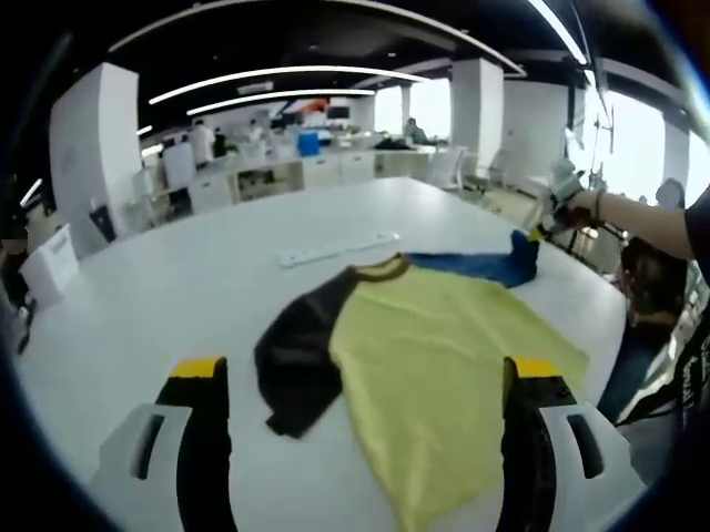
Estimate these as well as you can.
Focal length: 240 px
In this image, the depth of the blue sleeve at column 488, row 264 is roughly 0.471 m.
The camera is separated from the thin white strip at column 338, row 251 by 0.535 m.
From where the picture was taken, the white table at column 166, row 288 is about 0.406 m away.
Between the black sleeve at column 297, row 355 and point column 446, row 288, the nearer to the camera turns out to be the black sleeve at column 297, row 355.
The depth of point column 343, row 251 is 0.535 m.
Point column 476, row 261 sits 0.483 m from the camera.
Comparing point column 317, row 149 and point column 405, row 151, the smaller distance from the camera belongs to point column 317, row 149.
